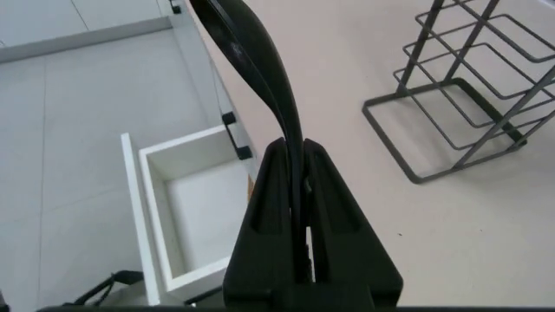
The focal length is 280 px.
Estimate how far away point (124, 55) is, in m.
1.50
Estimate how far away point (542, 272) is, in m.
0.23
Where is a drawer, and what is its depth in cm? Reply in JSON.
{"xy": [187, 174], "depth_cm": 75.8}
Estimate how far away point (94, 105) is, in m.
1.36
